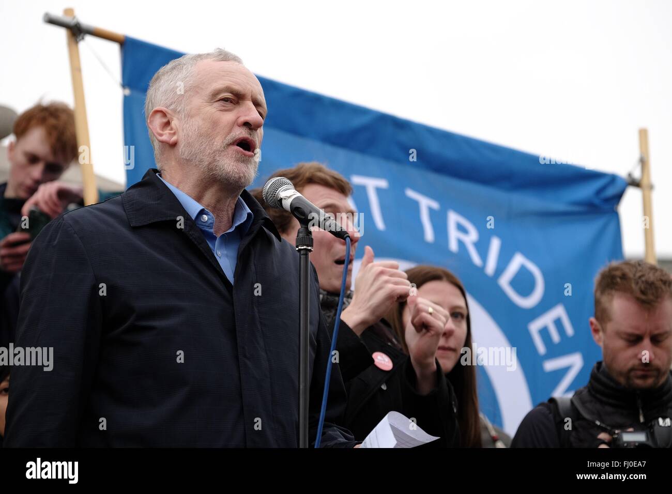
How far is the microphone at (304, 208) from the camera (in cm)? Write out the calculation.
Edge pixels: (271, 177), (345, 240)
Physical span parallel to the image plane ~ 29.6 cm
Apparent span = sqrt((345 - 271)**2 + (240 - 177)**2) = 97 px
Focal length ~ 870 px
Depth = focal length * physical span / apparent span = 870 * 29.6 / 97 = 265.5 cm
